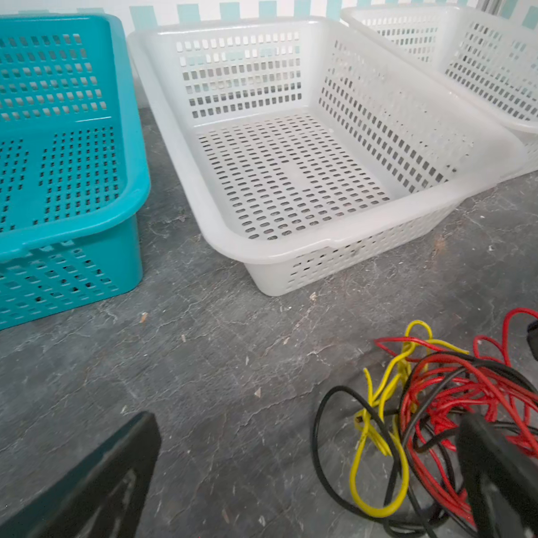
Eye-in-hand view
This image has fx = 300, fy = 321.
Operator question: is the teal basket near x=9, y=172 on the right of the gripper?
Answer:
No
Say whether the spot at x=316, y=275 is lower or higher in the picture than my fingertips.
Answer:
Higher
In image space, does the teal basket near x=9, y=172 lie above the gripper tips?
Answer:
Yes
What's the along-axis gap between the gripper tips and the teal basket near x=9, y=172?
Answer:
27.7 cm
